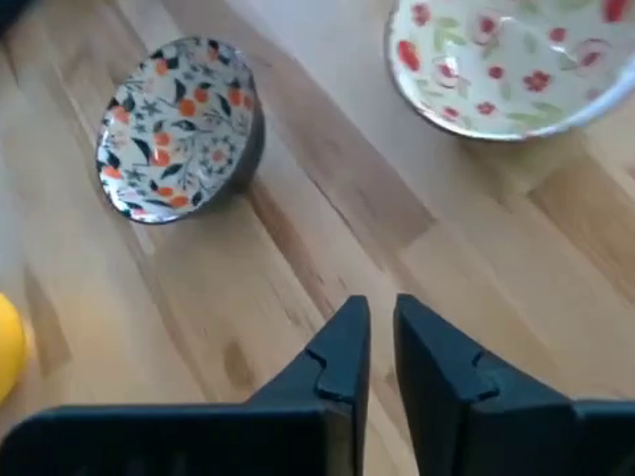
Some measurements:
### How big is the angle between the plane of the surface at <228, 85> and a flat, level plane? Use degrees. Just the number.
48

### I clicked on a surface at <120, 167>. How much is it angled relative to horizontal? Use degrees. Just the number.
57

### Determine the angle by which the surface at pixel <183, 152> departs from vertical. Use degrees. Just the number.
63

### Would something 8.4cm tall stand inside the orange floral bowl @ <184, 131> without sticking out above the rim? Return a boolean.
false

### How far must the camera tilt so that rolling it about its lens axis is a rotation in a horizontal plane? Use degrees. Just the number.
27

